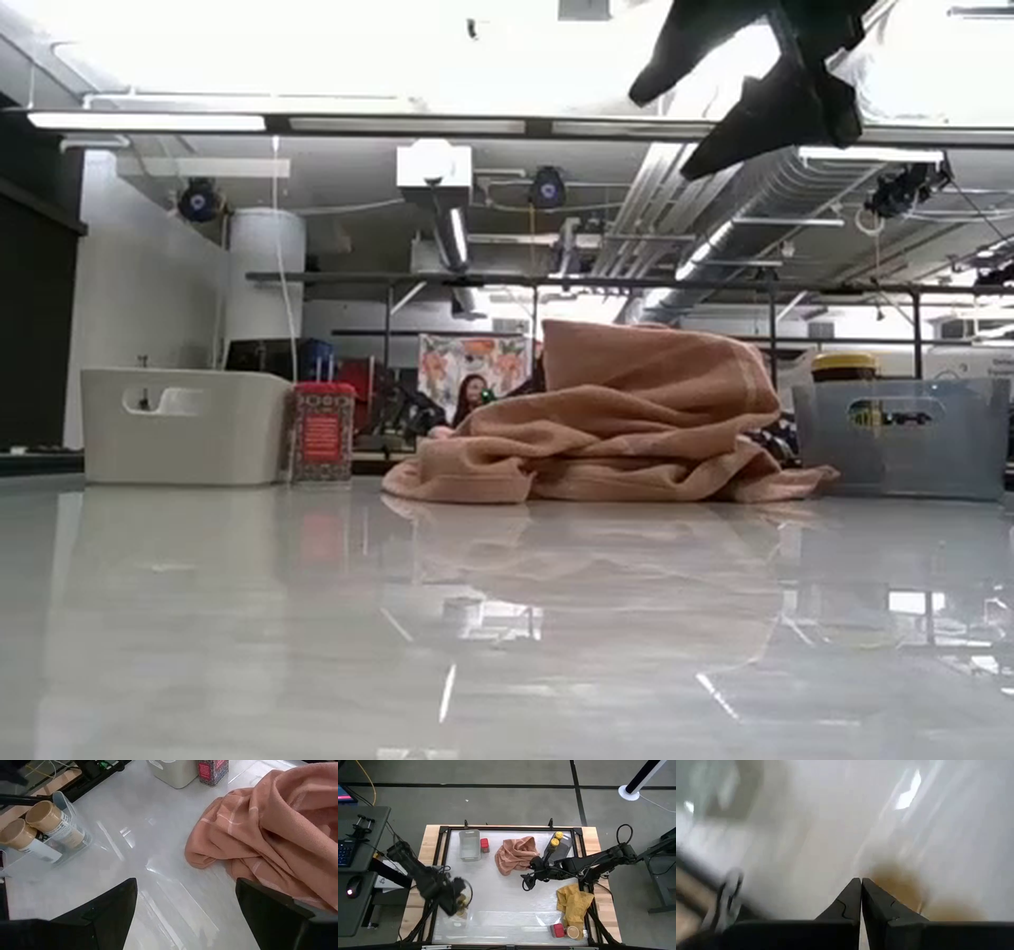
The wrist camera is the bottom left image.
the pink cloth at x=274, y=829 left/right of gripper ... Right.
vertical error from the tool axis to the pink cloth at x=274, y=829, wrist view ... Up by 0.9cm.
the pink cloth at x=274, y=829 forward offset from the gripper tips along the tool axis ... 12.6cm.
